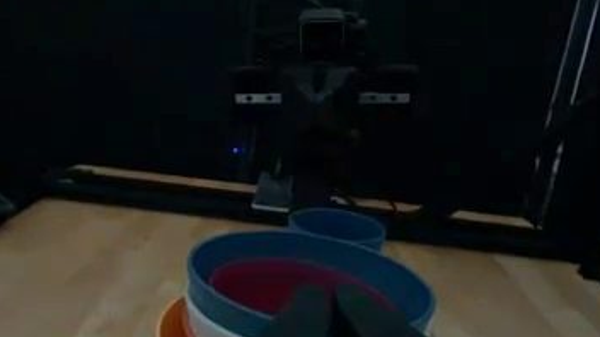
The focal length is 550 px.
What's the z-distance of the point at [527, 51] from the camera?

57.8 inches.

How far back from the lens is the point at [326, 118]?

20.7 inches.

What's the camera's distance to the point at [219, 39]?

49.4 inches.

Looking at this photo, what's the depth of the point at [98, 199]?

29.4 inches.

